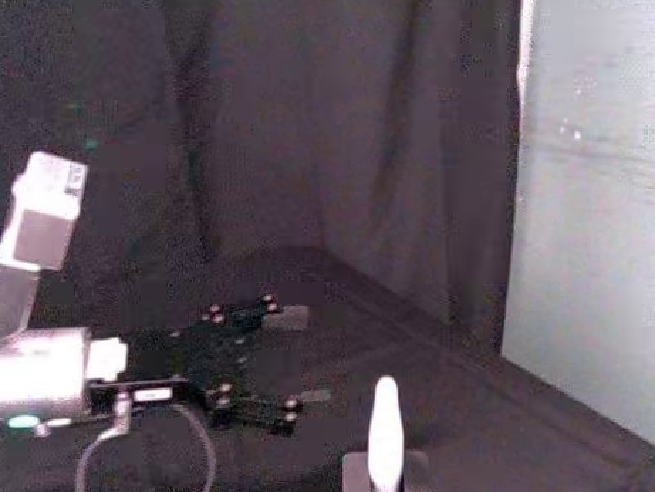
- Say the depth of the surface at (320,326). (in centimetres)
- Roughly 63.5 cm from the viewpoint.
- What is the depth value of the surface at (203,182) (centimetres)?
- Roughly 76.1 cm.
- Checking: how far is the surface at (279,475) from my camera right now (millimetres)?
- 421 mm, roughly.
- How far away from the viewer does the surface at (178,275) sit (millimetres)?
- Around 774 mm.
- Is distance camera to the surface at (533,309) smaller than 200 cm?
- Yes
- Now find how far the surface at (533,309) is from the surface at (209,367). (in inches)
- Somewhere around 26.2 in.
